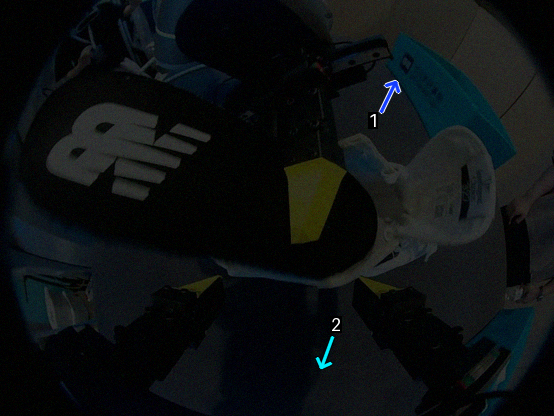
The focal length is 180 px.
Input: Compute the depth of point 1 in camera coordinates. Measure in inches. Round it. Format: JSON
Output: {"answer_in": 13}
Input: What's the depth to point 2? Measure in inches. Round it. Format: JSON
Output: {"answer_in": 6}
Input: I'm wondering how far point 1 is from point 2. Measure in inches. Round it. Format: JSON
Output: {"answer_in": 25}
